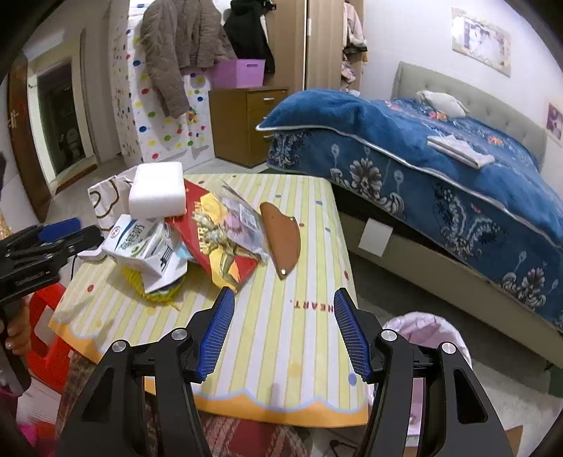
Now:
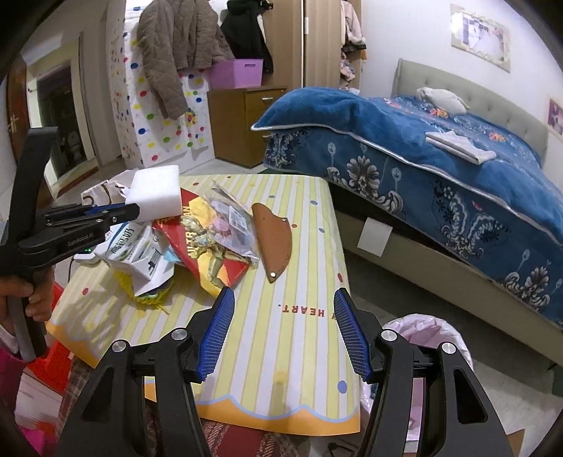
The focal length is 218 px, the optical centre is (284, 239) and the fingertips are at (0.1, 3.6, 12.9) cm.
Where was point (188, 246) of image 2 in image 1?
[200, 242]
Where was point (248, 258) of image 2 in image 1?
[258, 255]
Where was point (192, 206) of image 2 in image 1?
[204, 201]
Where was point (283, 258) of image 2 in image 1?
[292, 256]
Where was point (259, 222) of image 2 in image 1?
[268, 220]
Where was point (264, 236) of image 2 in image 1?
[273, 234]
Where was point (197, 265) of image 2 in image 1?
[208, 261]
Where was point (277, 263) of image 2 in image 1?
[286, 260]
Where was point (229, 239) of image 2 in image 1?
[240, 235]
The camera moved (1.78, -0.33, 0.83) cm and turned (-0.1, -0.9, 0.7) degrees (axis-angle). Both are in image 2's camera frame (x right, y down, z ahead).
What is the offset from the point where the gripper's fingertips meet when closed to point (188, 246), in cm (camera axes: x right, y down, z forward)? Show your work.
Same point in image 1: (200, 242)
Lens distortion: too large to triangulate
Depth by eye ≈ 23.3 cm
Right of the camera ≈ -11.0 cm
Down from the camera ≈ 0.9 cm
From the fingertips = (right, down, depth) - fingertips = (-11.0, 0.9, 23.3) - (0.1, 3.6, 12.9) = (-11.1, -2.7, 10.4) cm
Would closing now pinch that exact spot? no
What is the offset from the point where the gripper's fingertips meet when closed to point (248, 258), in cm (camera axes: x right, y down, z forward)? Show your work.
Same point in image 1: (258, 255)
Lens distortion: small
Corrected for the turn = (258, 255) rotated by (0.1, 0.9, -0.7) degrees = (262, 255)
Parallax in x = 262 - 248 = 14 px
Pixels from centre = 262 - 284 = -22 px
Depth = (focal length · move right - pixels from centre · move ahead) / parallax = (218 · 1.78 - (-22) · 0.83) / 14 = (388.04 - (-18.26)) / 14 = 406.3 / 14 = 29.0 cm
Right of the camera ≈ -4.8 cm
Down from the camera ≈ 2.7 cm
From the fingertips = (right, down, depth) - fingertips = (-4.8, 2.7, 29.0) - (0.1, 3.6, 12.9) = (-4.9, -0.9, 16.1) cm
Would closing now pinch that exact spot? no
